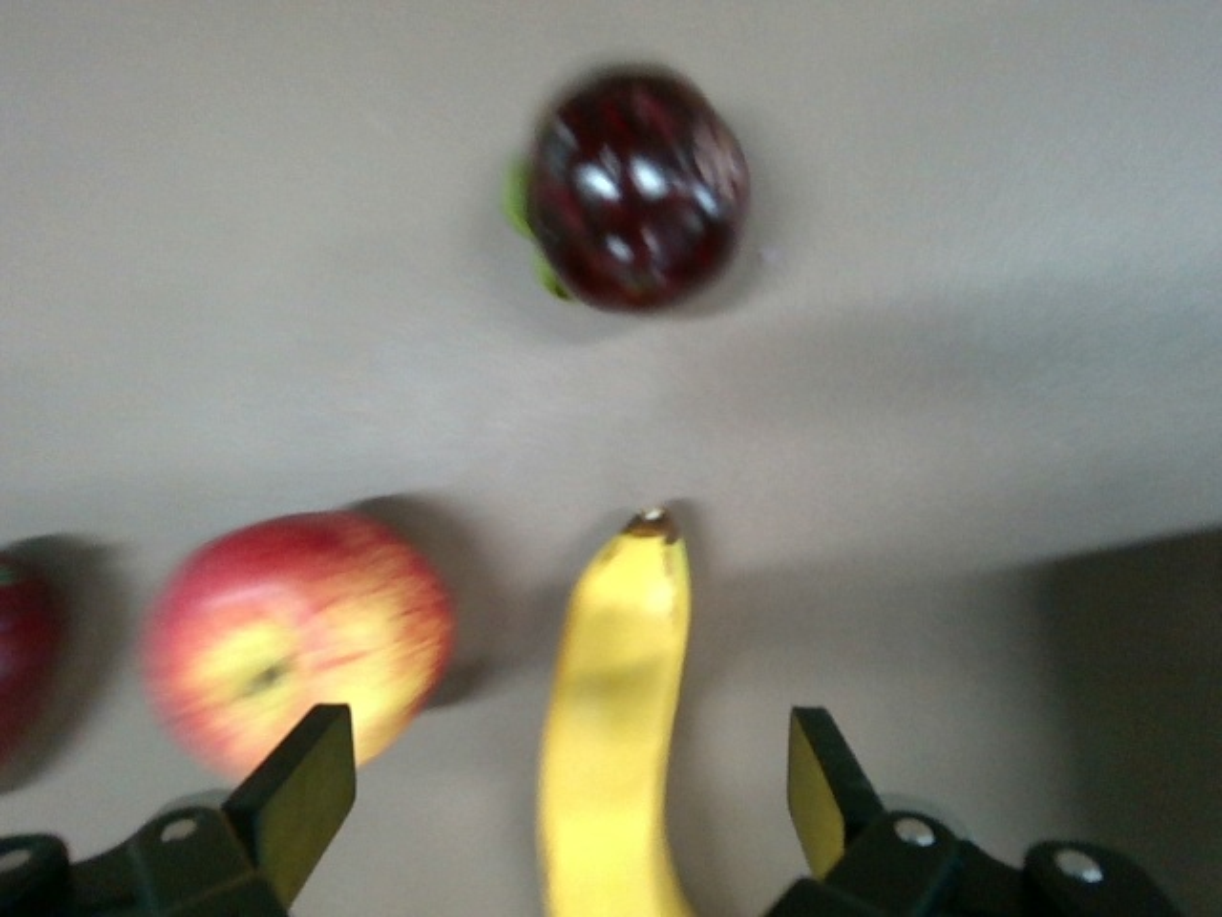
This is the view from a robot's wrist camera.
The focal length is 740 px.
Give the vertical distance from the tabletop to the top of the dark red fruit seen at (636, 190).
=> Its top is 2.1 in up.
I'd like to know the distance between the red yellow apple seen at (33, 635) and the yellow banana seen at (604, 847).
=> About 7.4 in, straight-line.
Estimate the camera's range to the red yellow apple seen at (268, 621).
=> I'd estimate 7.2 in.
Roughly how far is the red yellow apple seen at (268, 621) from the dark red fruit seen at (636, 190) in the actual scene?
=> Estimated: 5.4 in.
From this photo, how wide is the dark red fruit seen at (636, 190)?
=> Just about 2.2 in.
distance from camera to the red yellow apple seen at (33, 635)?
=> Maybe 9.0 in.
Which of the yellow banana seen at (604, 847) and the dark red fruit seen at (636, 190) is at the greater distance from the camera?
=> The yellow banana is further.
